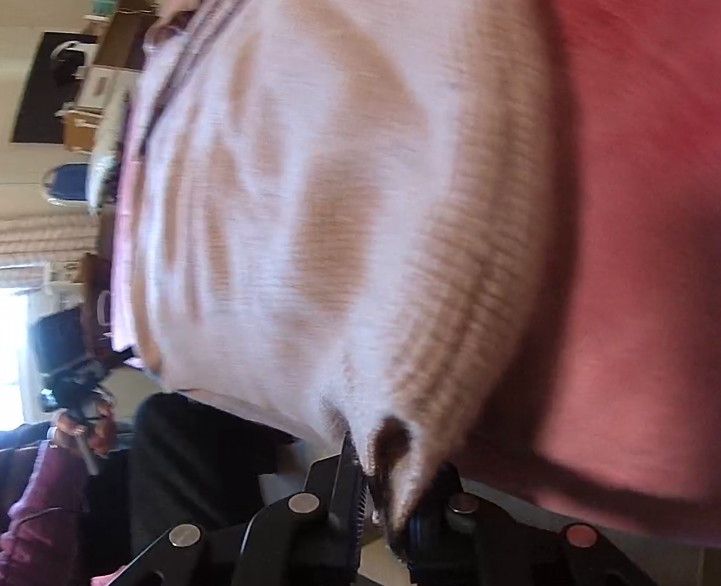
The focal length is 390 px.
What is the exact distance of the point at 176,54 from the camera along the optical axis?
1.012ft

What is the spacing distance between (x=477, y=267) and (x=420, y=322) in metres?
0.02

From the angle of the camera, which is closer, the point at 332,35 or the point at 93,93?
the point at 332,35

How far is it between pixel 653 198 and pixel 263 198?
152 mm

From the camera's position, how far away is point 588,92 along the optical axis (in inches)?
3.19

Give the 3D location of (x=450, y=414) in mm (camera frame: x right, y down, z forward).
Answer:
(23, 31, 92)

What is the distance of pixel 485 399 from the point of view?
9.8cm

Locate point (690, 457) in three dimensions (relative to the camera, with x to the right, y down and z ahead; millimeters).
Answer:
(81, 39, 62)

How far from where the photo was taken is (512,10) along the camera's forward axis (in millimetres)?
88

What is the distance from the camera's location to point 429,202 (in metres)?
0.10

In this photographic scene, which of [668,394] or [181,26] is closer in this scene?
[668,394]

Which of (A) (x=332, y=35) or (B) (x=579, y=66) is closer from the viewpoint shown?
(B) (x=579, y=66)

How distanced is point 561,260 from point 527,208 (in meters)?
0.02

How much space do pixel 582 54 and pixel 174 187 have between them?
0.27 meters

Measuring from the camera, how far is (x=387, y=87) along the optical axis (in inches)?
4.87

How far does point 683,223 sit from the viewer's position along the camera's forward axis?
66mm

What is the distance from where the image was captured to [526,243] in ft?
0.29

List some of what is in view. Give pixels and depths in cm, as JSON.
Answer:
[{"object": "sweater", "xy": [327, 168], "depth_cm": 14.2}]
